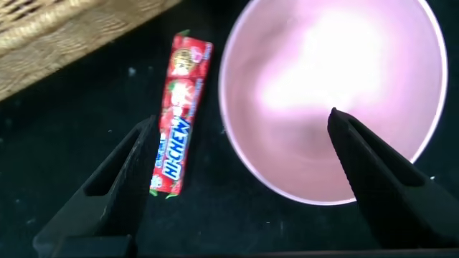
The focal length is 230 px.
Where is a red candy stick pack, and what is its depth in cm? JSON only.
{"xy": [179, 143], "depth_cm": 18.1}
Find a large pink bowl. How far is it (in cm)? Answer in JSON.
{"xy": [330, 93], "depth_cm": 19.9}
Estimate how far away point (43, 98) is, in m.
0.181
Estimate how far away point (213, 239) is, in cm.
21.6
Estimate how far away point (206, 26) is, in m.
0.191
